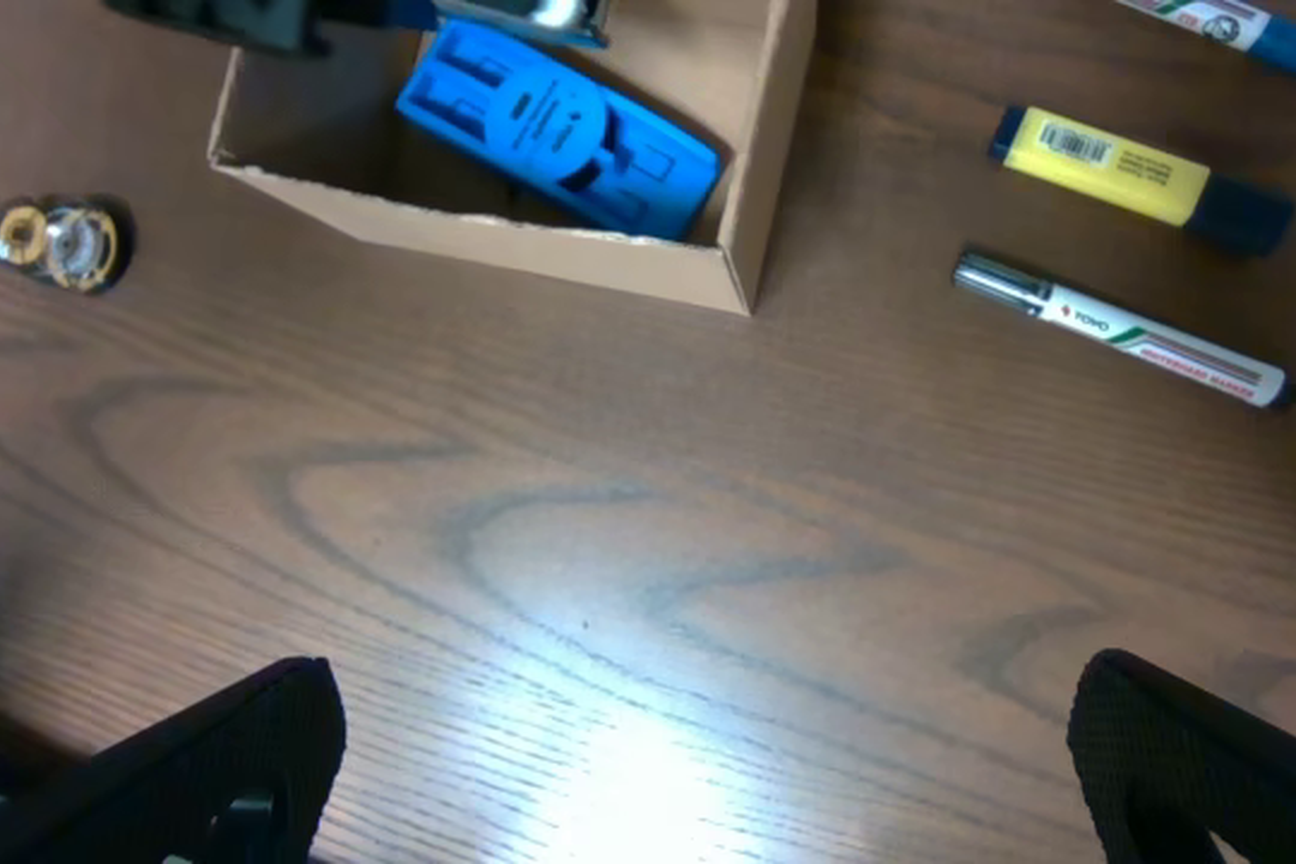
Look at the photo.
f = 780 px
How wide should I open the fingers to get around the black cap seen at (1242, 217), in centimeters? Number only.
2.3
